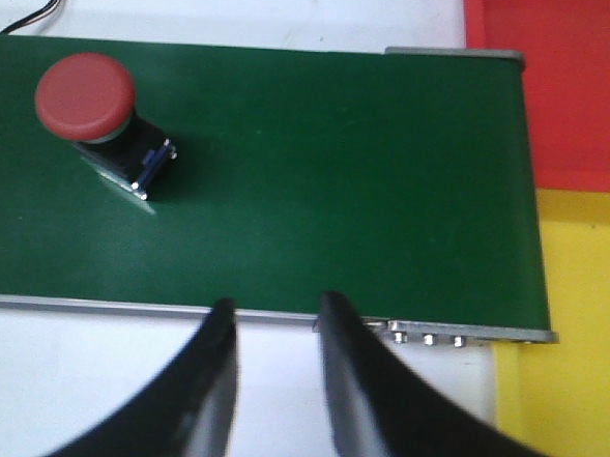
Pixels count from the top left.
For the tool tip to get to the red button, move it 2.8 in to the left, 1.6 in up and 3.7 in forward.
Depth-wise, along the approach, the red plastic tray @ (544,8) lies in front of the fingers by 11.5 in.
From the wrist cam's viewpoint, getting the tool on the red plastic tray means going up.
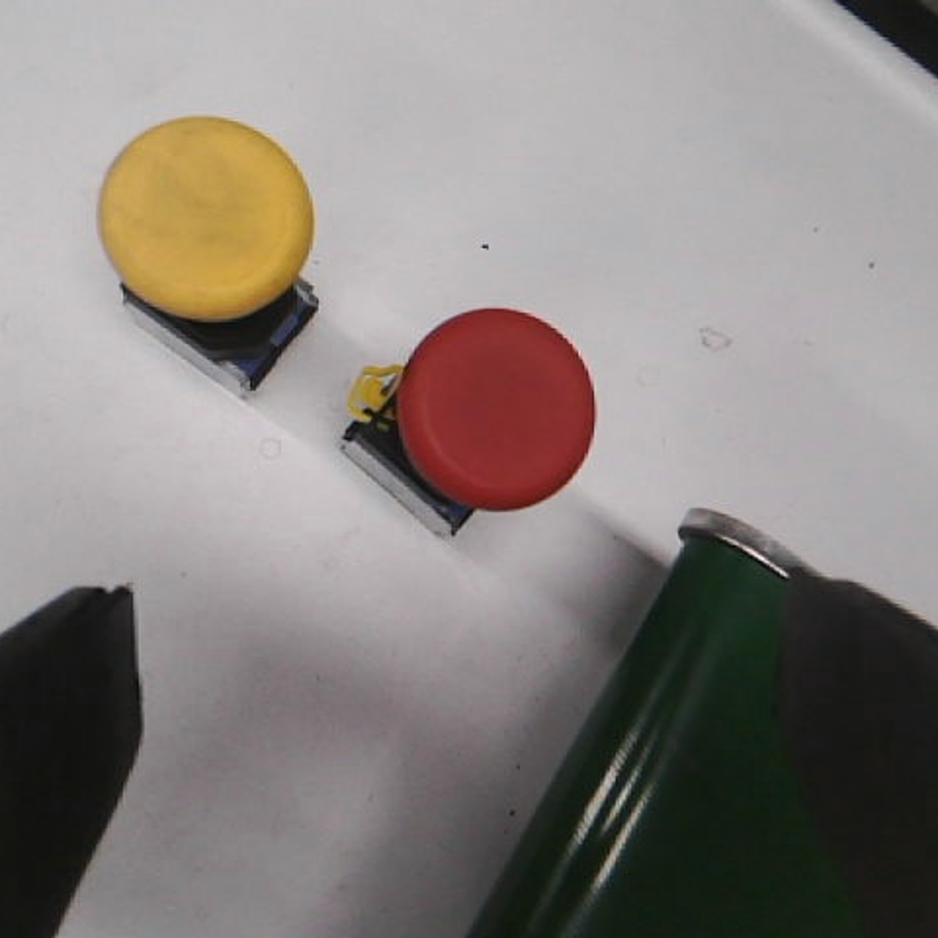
For the tool tip to get to the yellow button @ (208,213), move it 1.7 in to the left, 1.8 in up and 3.2 in forward.
Depth-wise, along the approach, the green cylinder lies in front of the fingers by 1.7 in.
From the wrist cam's viewpoint, getting the tool on the red button @ (493,399) means going up.
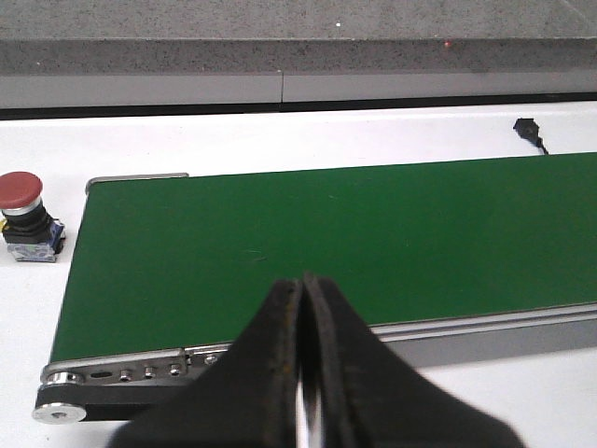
Depth-wise, along the approach, the red button lies in front of the fingers by 9.5 in.
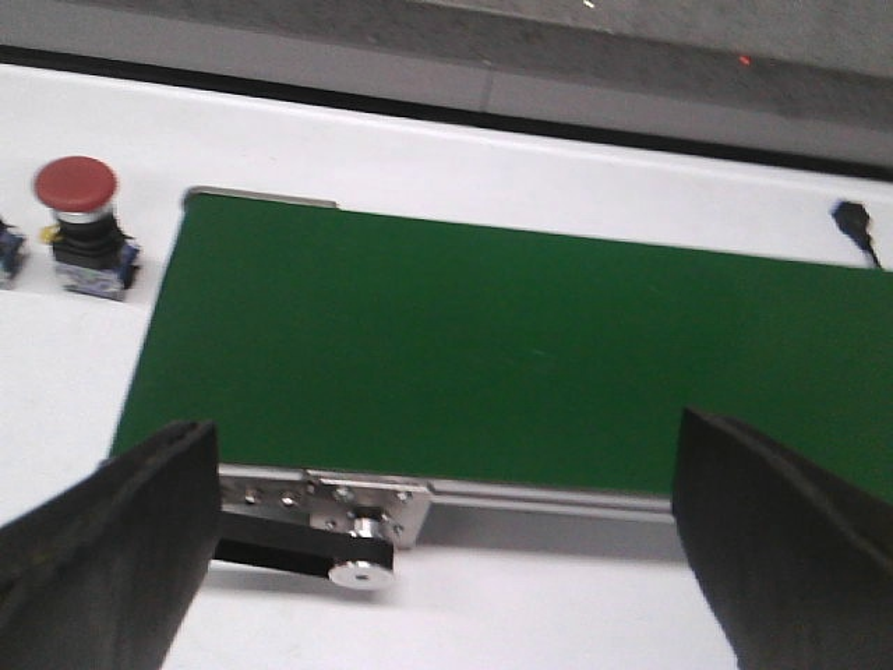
Depth-wise, along the approach, the red button lies in front of the fingers by 10.0 in.
